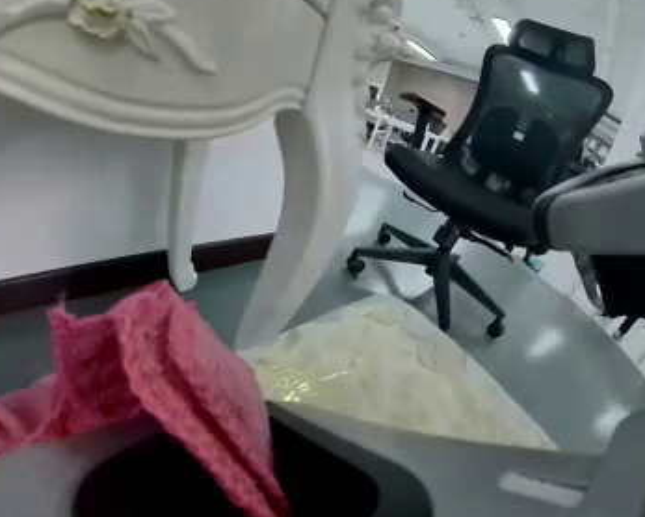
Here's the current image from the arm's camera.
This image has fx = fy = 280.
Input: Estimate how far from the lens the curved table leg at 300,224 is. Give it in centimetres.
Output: 29.8 centimetres.
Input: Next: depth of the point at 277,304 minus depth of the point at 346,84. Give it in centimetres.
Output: 12.1 centimetres.
